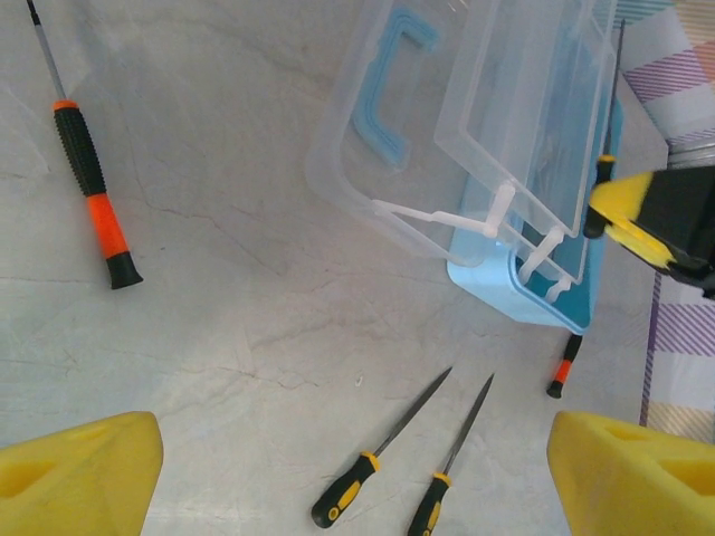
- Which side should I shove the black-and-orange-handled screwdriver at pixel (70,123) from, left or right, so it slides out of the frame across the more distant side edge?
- left
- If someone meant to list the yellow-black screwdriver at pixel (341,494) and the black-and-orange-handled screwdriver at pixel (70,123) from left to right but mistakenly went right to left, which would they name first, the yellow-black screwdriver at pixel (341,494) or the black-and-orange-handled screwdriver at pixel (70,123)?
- the yellow-black screwdriver
